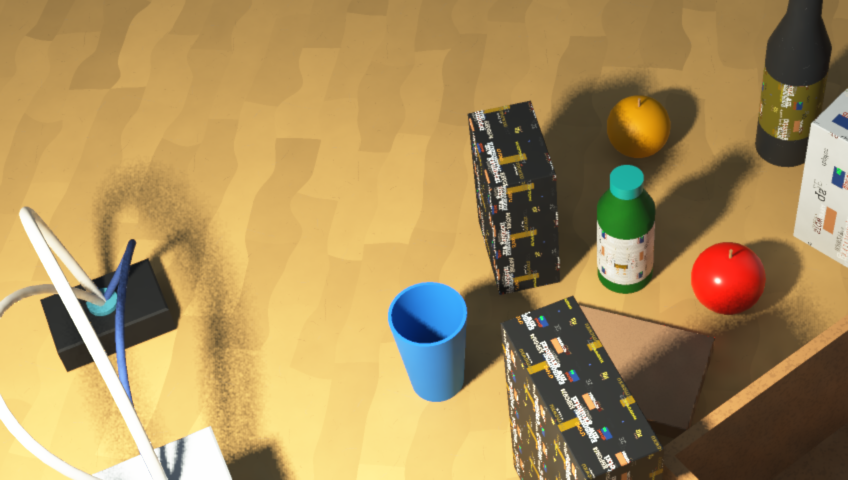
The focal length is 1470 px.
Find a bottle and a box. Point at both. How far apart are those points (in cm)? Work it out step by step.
Bottle: at (625, 232), depth ~ 132.6 cm
Box: at (515, 196), depth ~ 130.3 cm
Difference in the image plane ~ 10.6 cm
Depth difference = 132.6 - 130.3 = 2.3 cm
Straight-line distance = sqrt(difference in the image plane**2 + depth difference**2) = sqrt(10.6**2 + 2.3**2) = 10.8 cm
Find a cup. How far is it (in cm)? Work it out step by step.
Location: (426, 324)
Opposite edges: (396, 342), (465, 342)
Apparent size = 465 - 396 = 69 px
Real size ~ 6.1 cm
Distance from the camera = focal length * real size / apparent size = 1470 * 6.1 / 69 = 130.0 cm
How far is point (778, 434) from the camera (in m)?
1.198
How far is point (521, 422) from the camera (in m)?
1.184
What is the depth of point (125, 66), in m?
1.662
